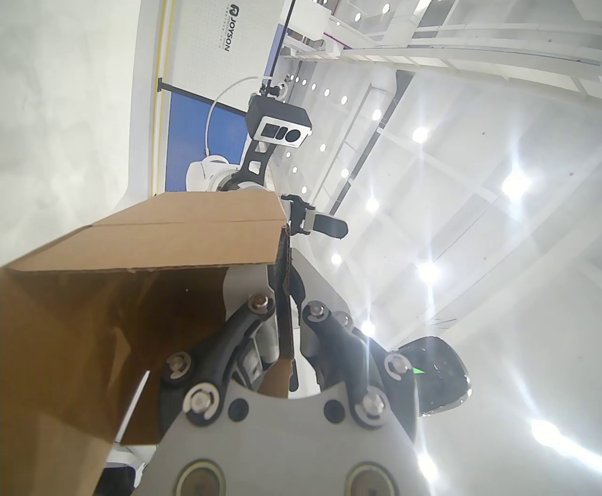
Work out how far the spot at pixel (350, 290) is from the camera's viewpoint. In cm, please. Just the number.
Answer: 575.1
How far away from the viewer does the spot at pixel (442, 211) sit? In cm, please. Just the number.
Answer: 420.8
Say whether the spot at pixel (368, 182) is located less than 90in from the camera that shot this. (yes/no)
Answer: No.
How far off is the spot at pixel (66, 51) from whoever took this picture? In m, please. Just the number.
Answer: 0.246
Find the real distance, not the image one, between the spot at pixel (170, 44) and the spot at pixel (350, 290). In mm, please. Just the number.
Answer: 5510
